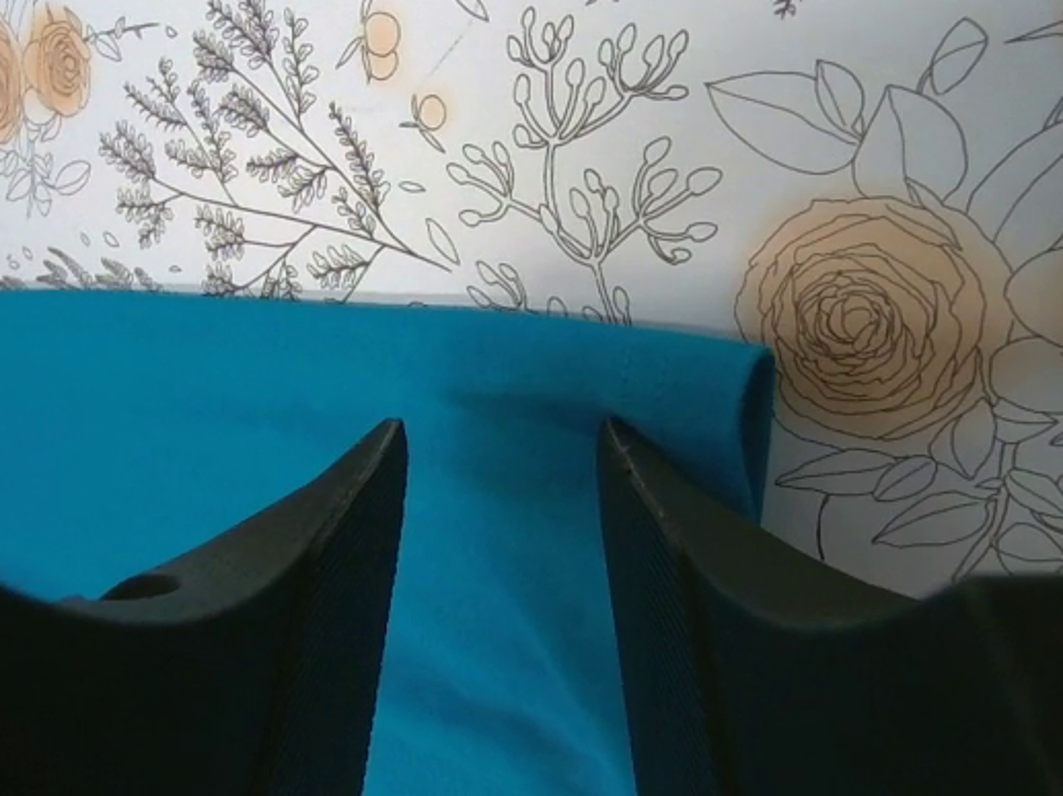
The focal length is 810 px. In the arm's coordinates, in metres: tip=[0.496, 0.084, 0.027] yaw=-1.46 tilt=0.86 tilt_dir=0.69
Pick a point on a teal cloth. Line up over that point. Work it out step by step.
Teal cloth: at (52, 441)
Spot straight below the gripper: (537, 418)
Gap right in the picture ~ -0.182 m
Gap up in the picture ~ -0.038 m
Picture right, in the arm's axes = (cos(yaw), sin(yaw)) = (cos(-1.46), sin(-1.46)) = (0.111, -0.994)
Picture up, in the arm's axes = (-sin(yaw), cos(yaw)) = (0.994, 0.111)
Move = gap right * picture right + gap up * picture up = -0.182 * (0.111, -0.994) + (-0.038) * (0.994, 0.111) = (-0.058, 0.177) m
Target = tip + move = (0.496, 0.084) + (-0.058, 0.177) = (0.438, 0.261) m
Length of the move = sqrt((-0.058)**2 + 0.177**2) = 0.186 m
Lined up already (within 0.02 m)? 0.186 >= 0.02, so no
